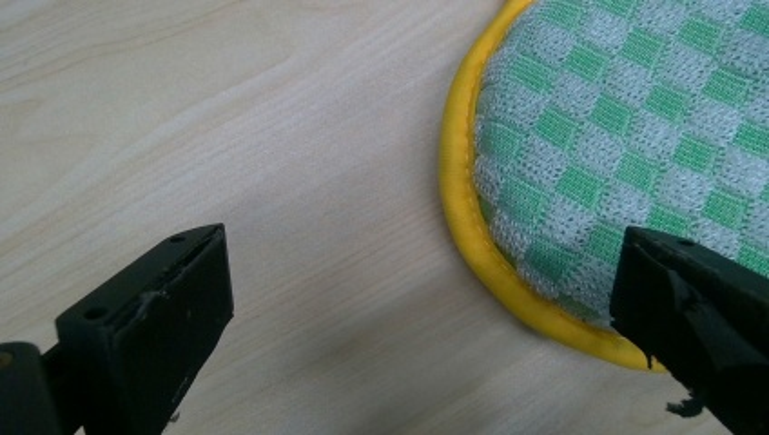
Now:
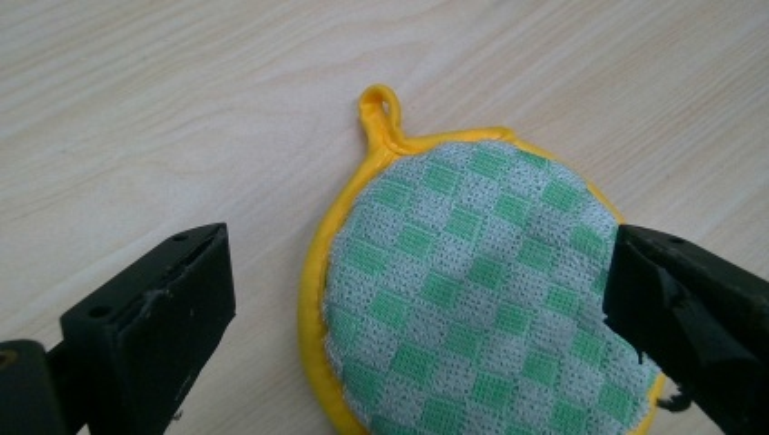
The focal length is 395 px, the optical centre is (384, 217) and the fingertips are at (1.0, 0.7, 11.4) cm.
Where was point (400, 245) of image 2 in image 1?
[568, 65]
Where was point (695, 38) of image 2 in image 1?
out of view
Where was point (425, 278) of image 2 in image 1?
[595, 101]
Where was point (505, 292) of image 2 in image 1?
[686, 125]
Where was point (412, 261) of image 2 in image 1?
[582, 82]
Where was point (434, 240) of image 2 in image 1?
[607, 62]
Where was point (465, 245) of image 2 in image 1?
[642, 71]
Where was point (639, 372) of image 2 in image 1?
out of view
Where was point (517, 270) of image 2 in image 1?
[703, 102]
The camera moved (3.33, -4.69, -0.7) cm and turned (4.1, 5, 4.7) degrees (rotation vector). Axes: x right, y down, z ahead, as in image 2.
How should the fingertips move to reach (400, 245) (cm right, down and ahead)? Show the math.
Same point in image 1: (568, 65)
Lens distortion: small
With the camera's turn undone = (568, 65) rotated by (-4.1, -5, -4.7) degrees = (513, 89)
Disparity in y = 89 − 245 = -156 px
Pixels from centre = 89 − 217 = -128 px
Depth = (focal length × move down − pixels from centre × move ahead) / disparity = (395 × (-4.69) − (-128) × (-0.7)) / (-156) = (-1852.55 − 89.6) / (-156) = -1942.15 / (-156) = 12.4 cm
Right of the camera = (x − centre x) × depth / focal length = (400 − 384) × 12.4 / 395 = 0.5 cm
Down from the camera = (y − centre y) × depth / focal length = (245 − 217) × 12.4 / 395 = 0.9 cm
From the fingertips = (right, down, depth) − fingertips = (0.5, 0.9, 12.4) − (1.0, 0.7, 11.4) = (-0.5, 0.2, 1.0) cm
If I closed now, would that point be between the fingertips? maybe
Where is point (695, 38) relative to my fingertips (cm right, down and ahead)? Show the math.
Same point in image 1: out of view, so can't triangulate
Depth by eye ≈ 18.4 cm
Right of the camera = (x − centre x) × depth / focal length = (695 − 384) × 18.4 / 395 = 14.5 cm
Down from the camera = (y − centre y) × depth / focal length = (38 − 217) × 18.4 / 395 = -8.3 cm
From the fingertips = (right, down, depth) − fingertips = (14.5, -8.3, 18.4) − (1.0, 0.7, 11.4) = (13.5, -9.0, 7.0) cm
If I closed now, would that point be between the fingertips? no
